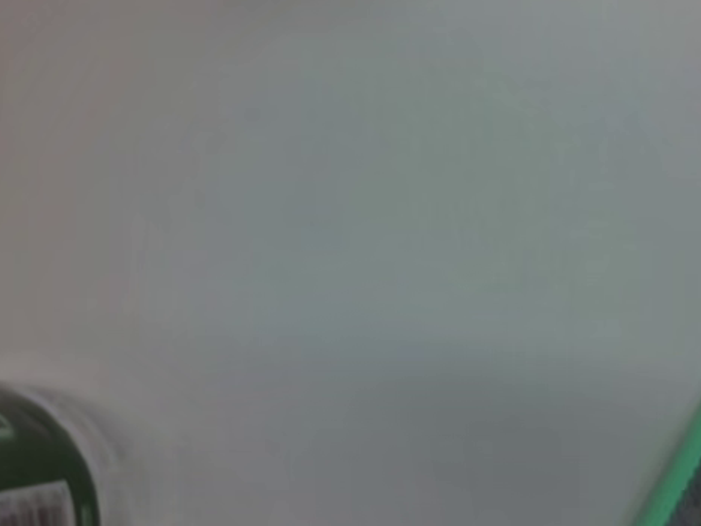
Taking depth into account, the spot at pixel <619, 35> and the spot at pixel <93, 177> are 5.0 inches apart.
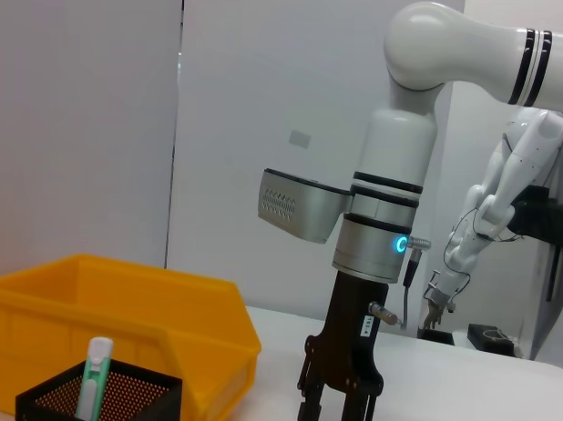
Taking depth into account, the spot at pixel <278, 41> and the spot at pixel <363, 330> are 19.3 inches apart.
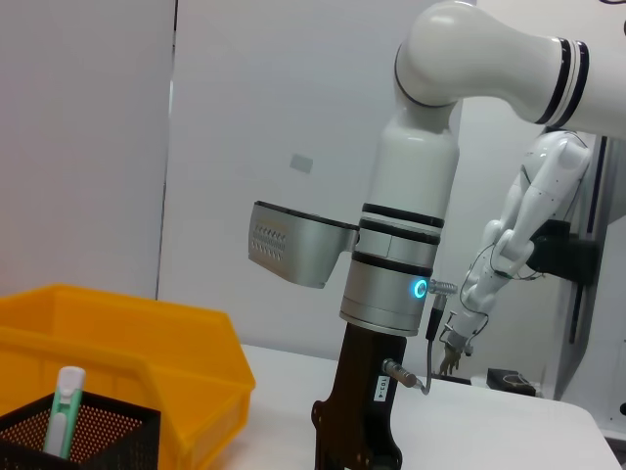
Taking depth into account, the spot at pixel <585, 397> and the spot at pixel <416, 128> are 67.4 inches apart.
